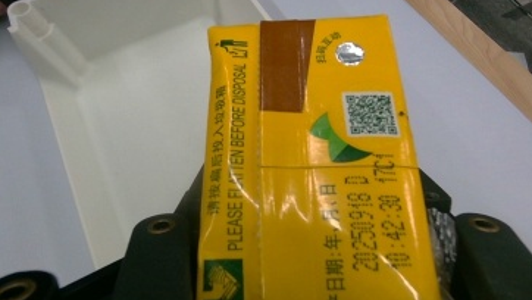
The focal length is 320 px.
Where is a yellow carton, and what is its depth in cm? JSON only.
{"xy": [315, 261], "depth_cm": 6.3}
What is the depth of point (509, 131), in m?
0.306
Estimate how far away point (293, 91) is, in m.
0.076
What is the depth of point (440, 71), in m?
0.337
